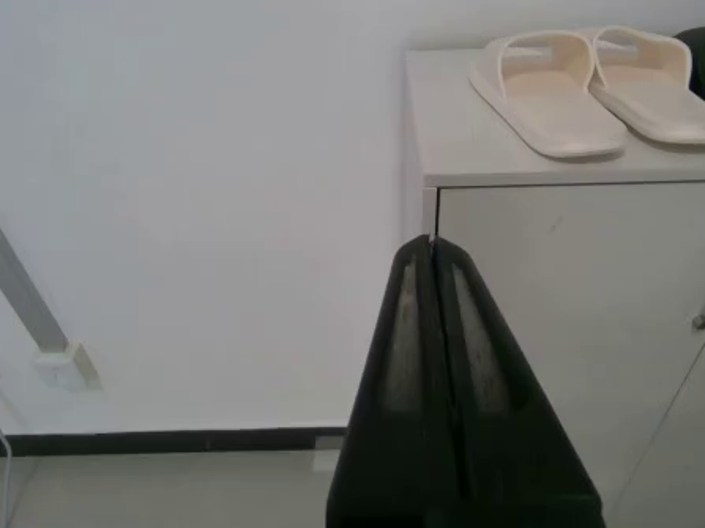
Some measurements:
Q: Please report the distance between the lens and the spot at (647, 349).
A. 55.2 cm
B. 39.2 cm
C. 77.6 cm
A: B
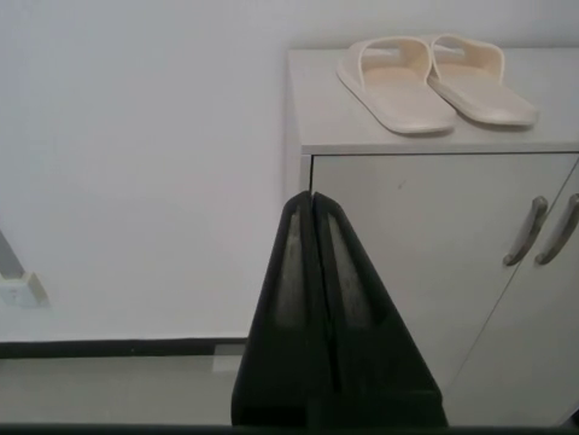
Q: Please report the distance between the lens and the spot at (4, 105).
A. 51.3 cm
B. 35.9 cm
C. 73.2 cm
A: A
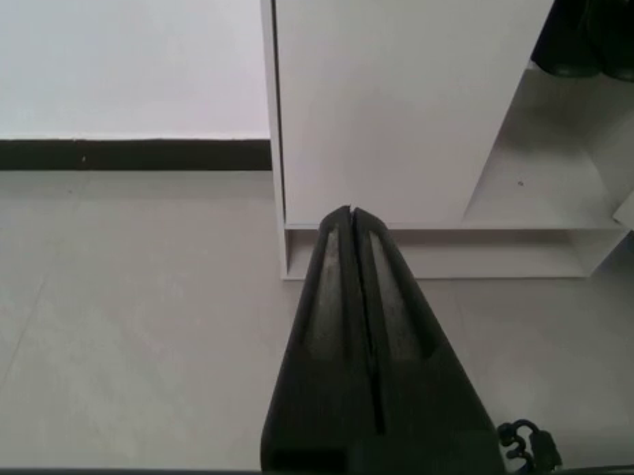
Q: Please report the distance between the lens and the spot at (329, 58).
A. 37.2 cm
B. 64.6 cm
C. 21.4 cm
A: A
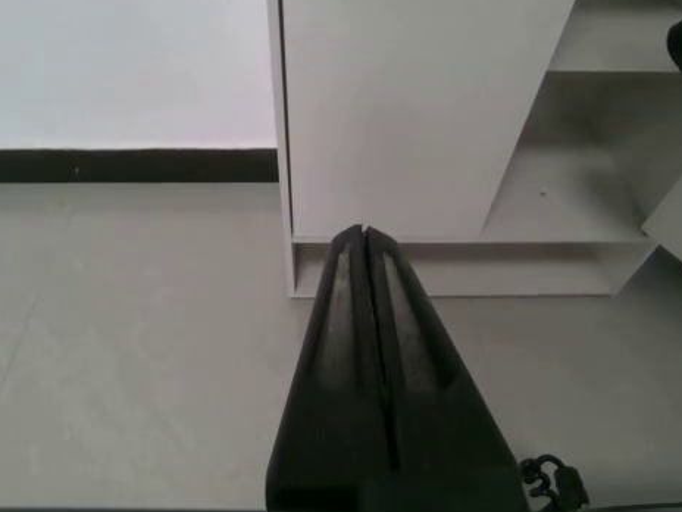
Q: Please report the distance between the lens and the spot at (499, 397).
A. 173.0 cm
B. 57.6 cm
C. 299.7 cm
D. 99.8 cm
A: B
